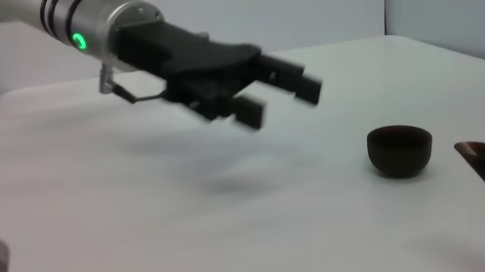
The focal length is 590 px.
Input: how far away is the teacup from the camera in this shot
Measure in cm. Reply in plain English.
Output: It's 44.4 cm away.
Input: How much is the width of the teacup? Measure in cm. Reply in plain English.
Output: About 4.8 cm, judging by the image.
